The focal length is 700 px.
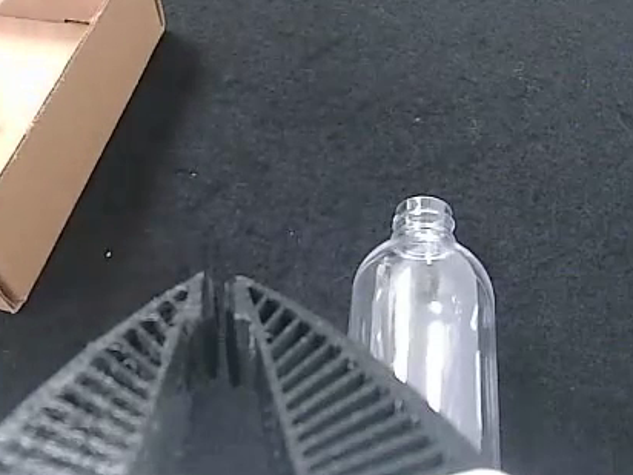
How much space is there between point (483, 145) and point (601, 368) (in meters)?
0.091

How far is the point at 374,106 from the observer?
0.286 m

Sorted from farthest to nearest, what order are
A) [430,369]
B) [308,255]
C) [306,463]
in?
[308,255], [430,369], [306,463]

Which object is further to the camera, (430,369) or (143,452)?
(430,369)

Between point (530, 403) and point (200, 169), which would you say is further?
point (200, 169)

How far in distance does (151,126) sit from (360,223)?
3.92 inches

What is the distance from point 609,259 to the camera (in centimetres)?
24.4

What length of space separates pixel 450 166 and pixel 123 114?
13.9cm

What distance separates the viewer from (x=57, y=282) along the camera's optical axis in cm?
25.3

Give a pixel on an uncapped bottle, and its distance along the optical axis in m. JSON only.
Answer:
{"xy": [427, 314], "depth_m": 0.196}

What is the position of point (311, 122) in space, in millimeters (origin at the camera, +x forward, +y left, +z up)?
(284, 2, 47)

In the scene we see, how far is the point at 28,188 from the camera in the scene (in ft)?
0.773

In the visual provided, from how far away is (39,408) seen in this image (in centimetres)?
9.7

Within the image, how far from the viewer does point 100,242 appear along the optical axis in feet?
0.855

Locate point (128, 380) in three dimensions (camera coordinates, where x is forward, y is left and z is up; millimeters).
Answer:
(103, 28, -21)

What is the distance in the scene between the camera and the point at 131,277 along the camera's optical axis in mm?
252

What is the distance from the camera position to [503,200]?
25.9 centimetres

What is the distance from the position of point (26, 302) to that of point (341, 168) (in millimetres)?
128
